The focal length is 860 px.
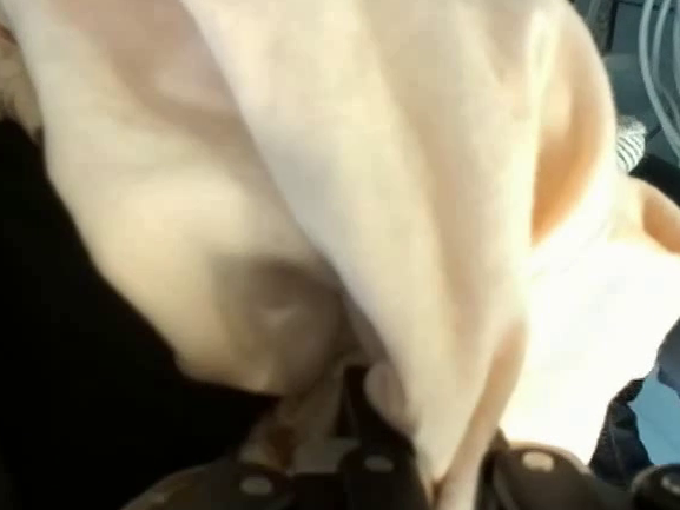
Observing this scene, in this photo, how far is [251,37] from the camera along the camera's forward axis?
0.13 m

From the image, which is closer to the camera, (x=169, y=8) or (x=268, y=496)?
(x=268, y=496)

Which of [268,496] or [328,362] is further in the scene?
[328,362]

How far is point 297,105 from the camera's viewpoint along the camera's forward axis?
133mm

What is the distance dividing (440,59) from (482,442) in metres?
0.06

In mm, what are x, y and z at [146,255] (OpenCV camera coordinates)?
(-32, 0, 141)

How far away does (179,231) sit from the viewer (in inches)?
5.56

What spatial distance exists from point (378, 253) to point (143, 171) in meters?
0.04

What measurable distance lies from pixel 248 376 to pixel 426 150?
49 mm

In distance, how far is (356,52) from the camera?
0.448ft

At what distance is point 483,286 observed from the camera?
0.439 ft

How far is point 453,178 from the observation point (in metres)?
0.14

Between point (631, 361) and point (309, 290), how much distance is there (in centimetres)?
7.4

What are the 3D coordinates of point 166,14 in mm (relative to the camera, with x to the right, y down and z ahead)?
(-29, -40, 143)

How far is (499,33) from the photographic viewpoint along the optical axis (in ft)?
0.47

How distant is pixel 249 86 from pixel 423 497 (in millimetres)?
66

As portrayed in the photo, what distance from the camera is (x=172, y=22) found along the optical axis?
0.470 feet

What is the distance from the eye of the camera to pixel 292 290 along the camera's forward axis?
0.482 ft

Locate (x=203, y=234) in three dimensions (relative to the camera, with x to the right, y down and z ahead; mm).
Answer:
(-23, -3, 142)

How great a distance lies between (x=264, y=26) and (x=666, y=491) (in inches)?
3.55
